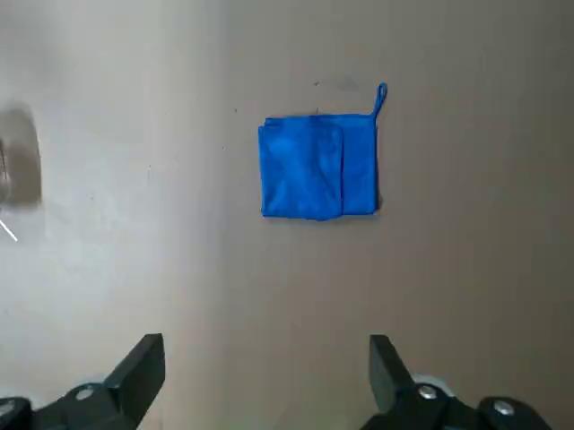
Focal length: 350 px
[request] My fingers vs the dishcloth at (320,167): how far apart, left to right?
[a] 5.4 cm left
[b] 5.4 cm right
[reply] [b] 5.4 cm right
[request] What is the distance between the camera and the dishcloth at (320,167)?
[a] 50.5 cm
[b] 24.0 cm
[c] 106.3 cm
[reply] [a] 50.5 cm
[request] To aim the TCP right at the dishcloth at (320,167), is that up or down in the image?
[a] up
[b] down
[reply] [a] up
